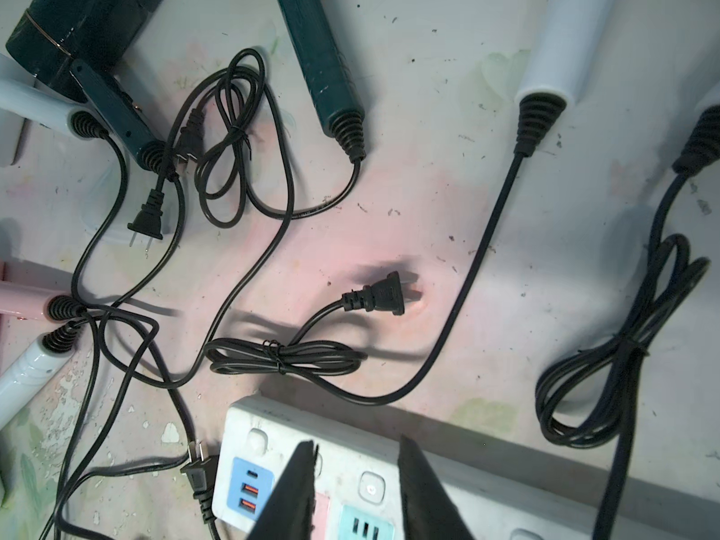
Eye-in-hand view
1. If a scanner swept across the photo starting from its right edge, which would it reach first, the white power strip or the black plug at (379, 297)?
the white power strip
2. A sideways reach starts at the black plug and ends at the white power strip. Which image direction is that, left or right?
right
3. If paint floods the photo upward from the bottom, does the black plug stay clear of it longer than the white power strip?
yes
